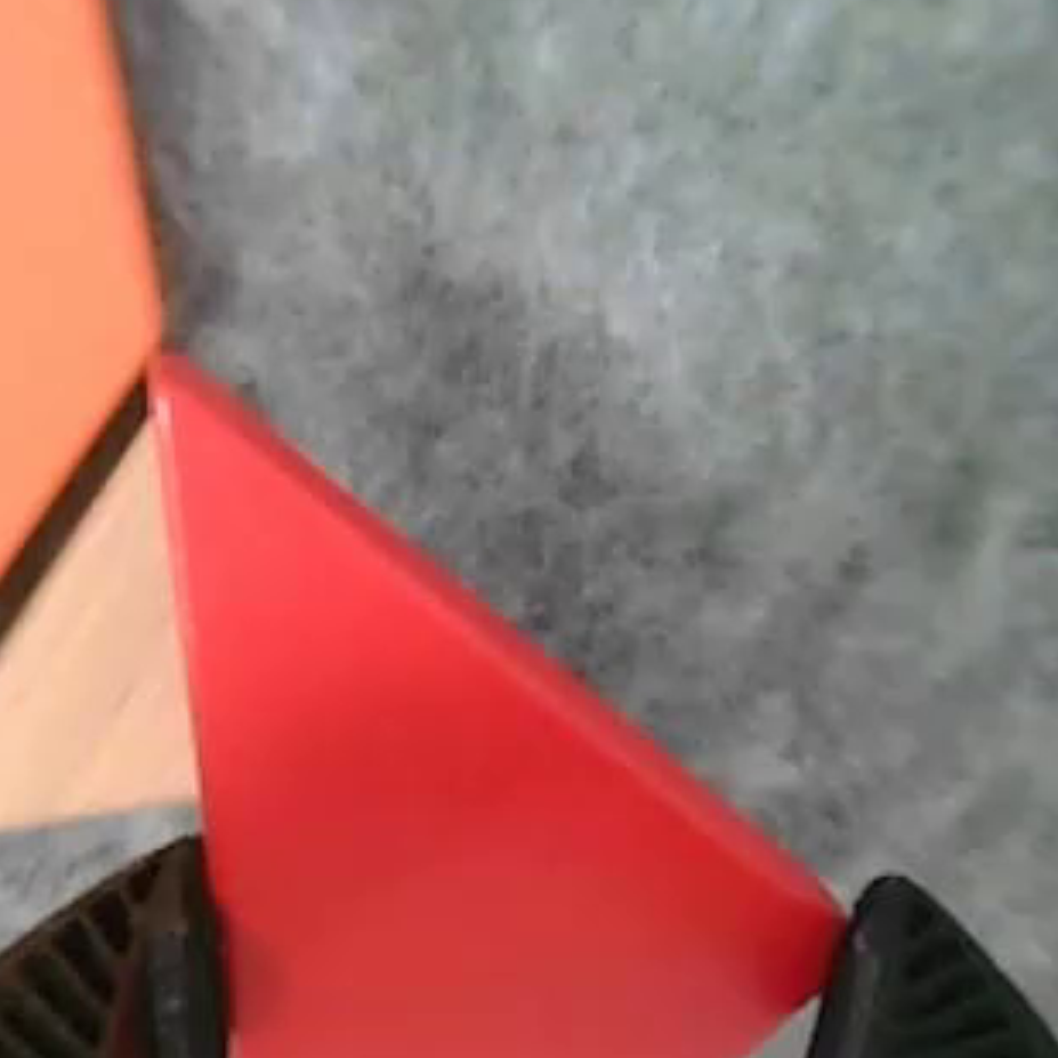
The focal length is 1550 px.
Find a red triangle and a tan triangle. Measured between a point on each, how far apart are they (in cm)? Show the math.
Red triangle: pixel (508, 939), depth ~ 11.8 cm
Tan triangle: pixel (73, 727), depth ~ 12.8 cm
Difference in the image plane ~ 3.8 cm
Depth difference = 12.8 - 11.8 = 1.0 cm
Straight-line distance = sqrt(difference in the image plane**2 + depth difference**2) = sqrt(3.8**2 + 1.0**2) = 3.9 cm
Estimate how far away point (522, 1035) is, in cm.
12.2
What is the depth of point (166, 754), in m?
0.129
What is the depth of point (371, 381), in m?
0.124
